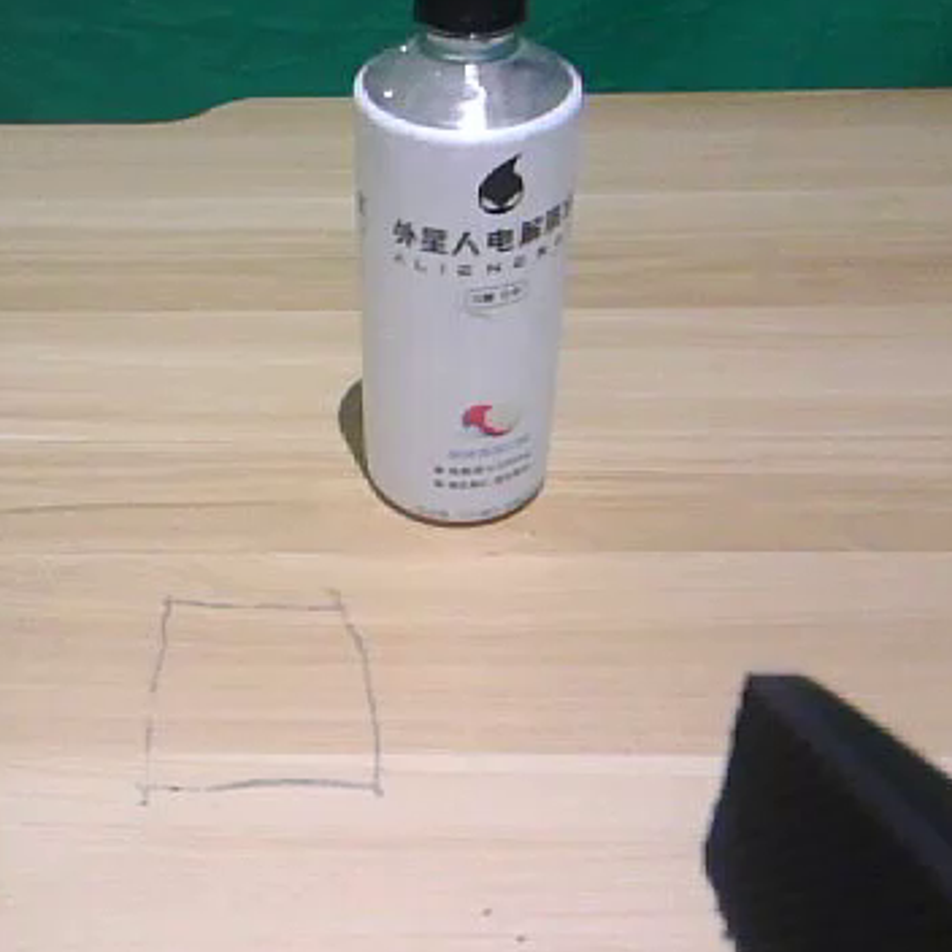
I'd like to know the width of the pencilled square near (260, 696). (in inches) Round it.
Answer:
3 in, roughly.
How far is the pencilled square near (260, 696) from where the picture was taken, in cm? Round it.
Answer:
Somewhere near 41 cm.
